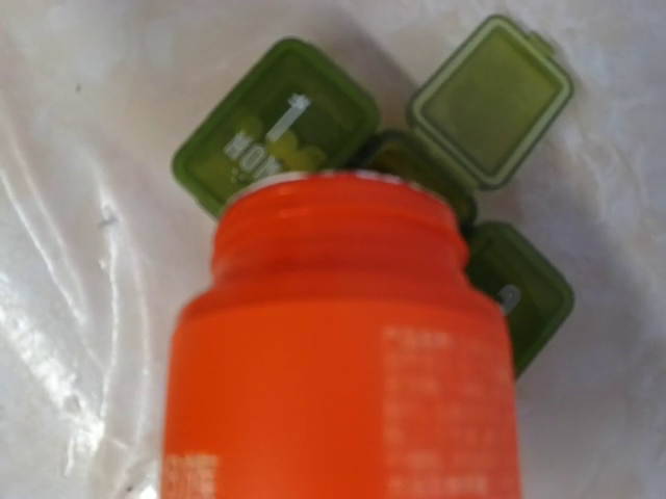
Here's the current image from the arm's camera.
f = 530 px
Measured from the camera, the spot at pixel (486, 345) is 6 cm away.
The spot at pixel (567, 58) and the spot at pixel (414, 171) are 6 cm apart.
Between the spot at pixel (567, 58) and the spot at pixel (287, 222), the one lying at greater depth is the spot at pixel (567, 58).
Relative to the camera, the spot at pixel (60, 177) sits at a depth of 13 cm.
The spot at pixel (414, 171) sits 11 cm from the camera.
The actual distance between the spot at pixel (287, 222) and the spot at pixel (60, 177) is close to 9 cm.
